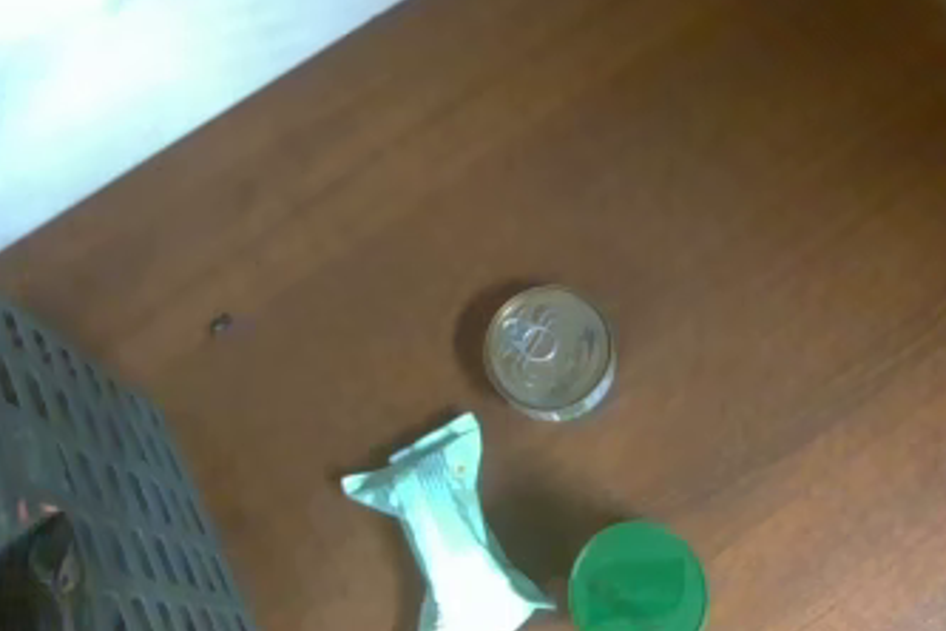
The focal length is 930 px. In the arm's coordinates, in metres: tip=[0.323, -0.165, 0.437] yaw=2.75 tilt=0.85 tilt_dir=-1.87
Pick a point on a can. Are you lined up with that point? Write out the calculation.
Can: pixel (552, 353)
Spot straight below the gripper: (654, 614)
Offset right in the picture ≈ -0.055 m
Offset up in the picture ≈ 0.141 m
Picture right, in the arm's axes = (cos(yaw), sin(yaw)) = (cos(2.75), sin(2.75)) = (-0.924, 0.382)
Picture up, in the arm's axes = (-sin(yaw), cos(yaw)) = (-0.382, -0.924)
Move = offset right * picture right + offset up * picture up = -0.055 * (-0.924, 0.382) + 0.141 * (-0.382, -0.924) = (-0.003, -0.151) m
Goal = tip + move = (0.323, -0.165) + (-0.003, -0.151) = (0.320, -0.316) m
Distance to move = sqrt((-0.003)^2 + (-0.151)^2) = 0.151 m
Lined up (within 0.02 m)? 0.151 >= 0.02, so no
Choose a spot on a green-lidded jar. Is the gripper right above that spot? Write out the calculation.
Green-lidded jar: pixel (640, 578)
Spot straight below the gripper: (654, 614)
Offset right in the picture ≈ -0.006 m
Offset up in the picture ≈ 0.016 m
Picture right, in the arm's axes = (cos(yaw), sin(yaw)) = (cos(2.75), sin(2.75)) = (-0.924, 0.382)
Picture up, in the arm's axes = (-sin(yaw), cos(yaw)) = (-0.382, -0.924)
Move = offset right * picture right + offset up * picture up = -0.006 * (-0.924, 0.382) + 0.016 * (-0.382, -0.924) = (-0.001, -0.017) m
Goal = tip + move = (0.323, -0.165) + (-0.001, -0.017) = (0.322, -0.182) m
Distance to move = sqrt((-0.001)^2 + (-0.017)^2) = 0.017 m
Lined up (within 0.02 m)? 0.017 < 0.02, so yes
